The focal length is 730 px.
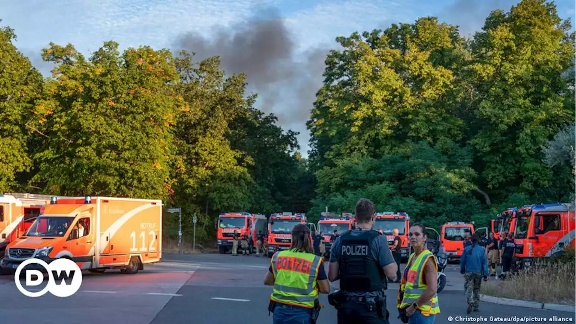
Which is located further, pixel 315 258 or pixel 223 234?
pixel 223 234

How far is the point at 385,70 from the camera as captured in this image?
53125 mm

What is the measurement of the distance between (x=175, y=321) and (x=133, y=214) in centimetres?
1337

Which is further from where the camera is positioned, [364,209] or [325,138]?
[325,138]

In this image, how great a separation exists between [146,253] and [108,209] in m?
3.05

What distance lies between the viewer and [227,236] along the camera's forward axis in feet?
165

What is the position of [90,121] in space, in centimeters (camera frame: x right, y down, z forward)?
(-1171, -241, 4328)

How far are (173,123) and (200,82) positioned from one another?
45.2 feet

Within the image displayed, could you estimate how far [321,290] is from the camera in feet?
23.5

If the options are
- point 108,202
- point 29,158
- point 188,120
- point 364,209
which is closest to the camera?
point 364,209

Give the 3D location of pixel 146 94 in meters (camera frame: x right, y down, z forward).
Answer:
(-8.76, -4.18, 45.38)

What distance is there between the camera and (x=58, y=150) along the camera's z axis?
45500 millimetres

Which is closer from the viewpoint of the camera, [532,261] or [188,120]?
[532,261]

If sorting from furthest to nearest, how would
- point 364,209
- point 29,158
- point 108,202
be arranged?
point 29,158 > point 108,202 > point 364,209

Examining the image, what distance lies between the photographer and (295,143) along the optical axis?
67.6 metres

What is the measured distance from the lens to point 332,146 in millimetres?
56344

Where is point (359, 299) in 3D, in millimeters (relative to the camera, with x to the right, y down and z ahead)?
(652, 1244, 6637)

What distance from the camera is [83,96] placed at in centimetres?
4475

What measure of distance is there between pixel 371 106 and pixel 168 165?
16164mm

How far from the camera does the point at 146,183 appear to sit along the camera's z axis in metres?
44.3

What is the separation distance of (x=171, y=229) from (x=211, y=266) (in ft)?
86.0

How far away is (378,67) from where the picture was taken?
54.5m

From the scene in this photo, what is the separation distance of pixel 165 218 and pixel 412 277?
167 feet
